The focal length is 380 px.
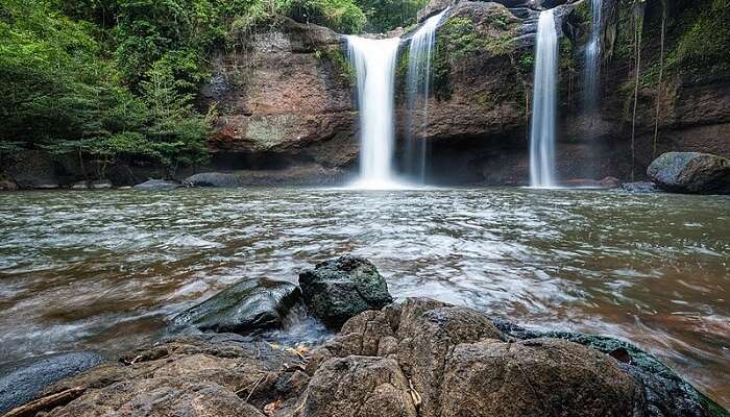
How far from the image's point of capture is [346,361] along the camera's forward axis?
1214mm

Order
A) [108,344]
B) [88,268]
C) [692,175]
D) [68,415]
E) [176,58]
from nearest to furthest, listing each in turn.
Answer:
1. [68,415]
2. [108,344]
3. [88,268]
4. [692,175]
5. [176,58]

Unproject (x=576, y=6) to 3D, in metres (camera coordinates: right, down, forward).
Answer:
(7.92, -7.57, 14.34)

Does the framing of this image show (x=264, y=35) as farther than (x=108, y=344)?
Yes

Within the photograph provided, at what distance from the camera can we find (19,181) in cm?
1229

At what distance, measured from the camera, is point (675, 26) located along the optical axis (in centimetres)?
1264

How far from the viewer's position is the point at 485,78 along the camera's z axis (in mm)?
15352

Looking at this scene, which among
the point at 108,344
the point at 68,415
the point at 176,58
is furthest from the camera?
the point at 176,58

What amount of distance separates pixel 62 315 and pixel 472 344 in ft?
8.57

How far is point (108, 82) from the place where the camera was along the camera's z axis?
14.3 meters

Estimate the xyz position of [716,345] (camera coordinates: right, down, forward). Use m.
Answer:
(1.87, 0.73, 2.03)

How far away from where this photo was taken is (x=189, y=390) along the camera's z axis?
1.18 meters

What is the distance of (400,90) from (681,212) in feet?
38.7

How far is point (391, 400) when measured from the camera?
42.9 inches

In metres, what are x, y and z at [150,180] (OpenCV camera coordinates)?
(-7.88, -1.02, 14.05)

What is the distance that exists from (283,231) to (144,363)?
3.56m

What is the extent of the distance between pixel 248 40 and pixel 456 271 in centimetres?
1651

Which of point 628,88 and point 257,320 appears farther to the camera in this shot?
point 628,88

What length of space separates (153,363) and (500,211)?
6658 millimetres

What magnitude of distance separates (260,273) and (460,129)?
550 inches

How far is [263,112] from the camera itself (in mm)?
16406

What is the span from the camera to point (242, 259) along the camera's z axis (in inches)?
152

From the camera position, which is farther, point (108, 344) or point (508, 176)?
point (508, 176)
